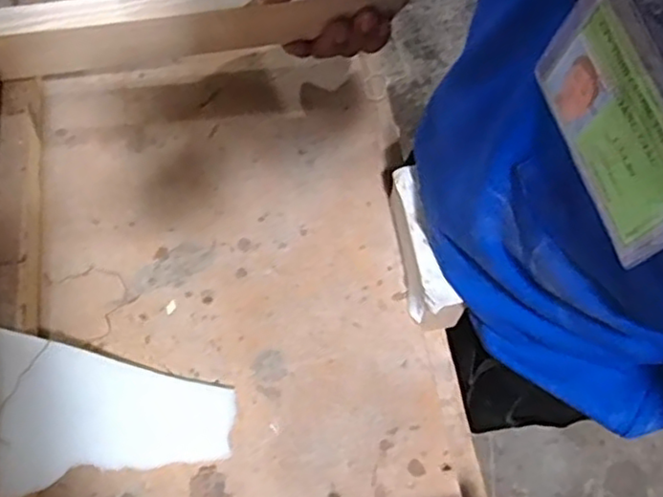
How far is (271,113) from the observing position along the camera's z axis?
0.628 m

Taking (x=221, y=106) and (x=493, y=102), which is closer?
(x=493, y=102)

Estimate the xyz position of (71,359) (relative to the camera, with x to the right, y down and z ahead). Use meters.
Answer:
(-0.198, 0.085, 0.497)

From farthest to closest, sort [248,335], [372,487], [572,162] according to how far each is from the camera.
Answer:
[248,335] → [372,487] → [572,162]

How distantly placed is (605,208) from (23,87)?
1.716 feet

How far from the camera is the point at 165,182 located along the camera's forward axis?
0.597 metres

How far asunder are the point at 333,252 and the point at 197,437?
0.615 ft

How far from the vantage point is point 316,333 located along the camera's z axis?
1.770 ft

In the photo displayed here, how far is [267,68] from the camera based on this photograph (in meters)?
0.645

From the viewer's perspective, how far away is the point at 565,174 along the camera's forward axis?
313 mm

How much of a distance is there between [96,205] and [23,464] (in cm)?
23.0

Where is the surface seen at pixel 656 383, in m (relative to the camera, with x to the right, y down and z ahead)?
(0.233, 0.098, 0.489)

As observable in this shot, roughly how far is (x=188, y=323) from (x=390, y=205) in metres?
0.200

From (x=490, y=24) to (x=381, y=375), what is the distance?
273mm

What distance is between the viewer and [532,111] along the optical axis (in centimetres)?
32.7

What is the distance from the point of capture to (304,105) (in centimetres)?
63.0

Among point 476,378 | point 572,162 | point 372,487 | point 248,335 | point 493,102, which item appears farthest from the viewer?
point 476,378

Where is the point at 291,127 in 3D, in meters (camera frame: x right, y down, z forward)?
(-0.038, -0.112, 0.620)

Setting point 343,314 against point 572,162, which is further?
point 343,314

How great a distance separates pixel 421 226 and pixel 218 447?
0.227 meters

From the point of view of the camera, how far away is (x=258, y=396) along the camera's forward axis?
1.691 ft

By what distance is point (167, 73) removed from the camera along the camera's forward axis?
2.110ft

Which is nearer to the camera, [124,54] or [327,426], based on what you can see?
[327,426]
